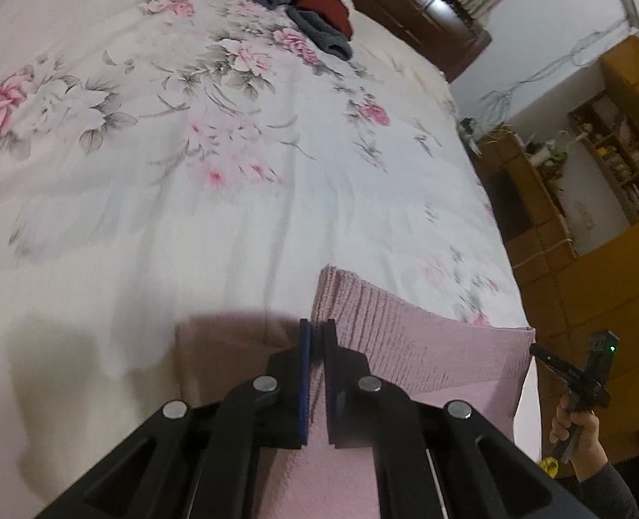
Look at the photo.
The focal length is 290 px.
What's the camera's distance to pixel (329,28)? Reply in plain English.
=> The camera sees pixel (329,28) at a depth of 62.3 cm.
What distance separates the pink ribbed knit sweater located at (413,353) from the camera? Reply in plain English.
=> In this image, the depth of the pink ribbed knit sweater located at (413,353) is roughly 18.4 cm.
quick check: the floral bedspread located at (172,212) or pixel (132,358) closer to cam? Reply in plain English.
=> Comparing the floral bedspread located at (172,212) with pixel (132,358), the nearer to the camera is pixel (132,358).
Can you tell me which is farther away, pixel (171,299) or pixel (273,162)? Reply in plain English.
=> In this photo, of pixel (171,299) and pixel (273,162), the more distant one is pixel (273,162).
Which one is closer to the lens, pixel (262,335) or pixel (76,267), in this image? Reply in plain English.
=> Of pixel (262,335) and pixel (76,267), the one in front from the camera's view is pixel (76,267).
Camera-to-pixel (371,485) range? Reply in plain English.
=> Pixel (371,485) appears at a camera distance of 14.3 cm.
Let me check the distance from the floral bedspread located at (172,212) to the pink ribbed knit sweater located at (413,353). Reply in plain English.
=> The straight-line distance between the floral bedspread located at (172,212) and the pink ribbed knit sweater located at (413,353) is 23.3 cm.
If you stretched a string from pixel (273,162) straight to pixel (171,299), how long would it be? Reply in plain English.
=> The vector from pixel (273,162) to pixel (171,299) has a length of 22.1 cm.
